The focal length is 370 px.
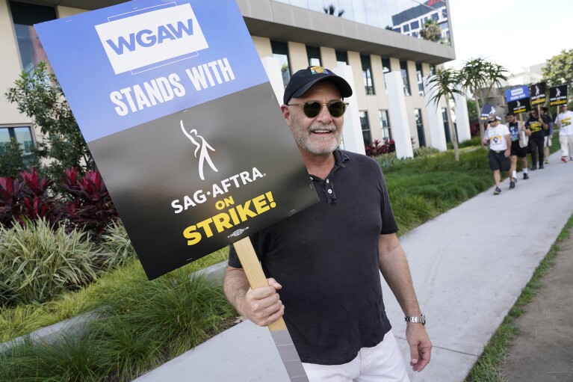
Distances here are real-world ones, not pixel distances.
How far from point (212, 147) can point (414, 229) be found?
6004 mm

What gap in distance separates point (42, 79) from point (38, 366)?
6921 mm

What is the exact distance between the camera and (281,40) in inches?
712

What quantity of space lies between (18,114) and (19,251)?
8121 millimetres

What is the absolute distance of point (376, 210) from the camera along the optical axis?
67.9 inches

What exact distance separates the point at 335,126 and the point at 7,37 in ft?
42.0

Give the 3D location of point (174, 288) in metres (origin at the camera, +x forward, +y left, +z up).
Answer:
(3.55, 1.07, -0.93)

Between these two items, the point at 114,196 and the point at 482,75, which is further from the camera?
the point at 482,75

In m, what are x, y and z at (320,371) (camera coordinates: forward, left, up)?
(1.62, -0.15, -0.78)

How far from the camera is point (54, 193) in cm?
720

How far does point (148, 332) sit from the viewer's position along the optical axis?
3.14 meters

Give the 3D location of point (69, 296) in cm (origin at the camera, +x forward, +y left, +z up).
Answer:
(399, 233, -113)

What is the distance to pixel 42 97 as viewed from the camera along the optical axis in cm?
749

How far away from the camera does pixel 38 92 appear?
7473mm

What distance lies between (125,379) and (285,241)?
224cm

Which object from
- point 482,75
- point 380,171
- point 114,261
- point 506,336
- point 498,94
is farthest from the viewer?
point 498,94

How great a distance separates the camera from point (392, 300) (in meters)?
3.99

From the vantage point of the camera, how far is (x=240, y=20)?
138cm

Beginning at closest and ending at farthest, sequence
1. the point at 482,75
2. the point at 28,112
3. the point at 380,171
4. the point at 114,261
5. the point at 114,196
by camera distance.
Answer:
the point at 114,196
the point at 380,171
the point at 114,261
the point at 28,112
the point at 482,75

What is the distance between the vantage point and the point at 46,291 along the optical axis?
13.7 feet

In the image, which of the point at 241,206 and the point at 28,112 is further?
the point at 28,112

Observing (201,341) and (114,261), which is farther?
(114,261)

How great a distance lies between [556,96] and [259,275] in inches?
665
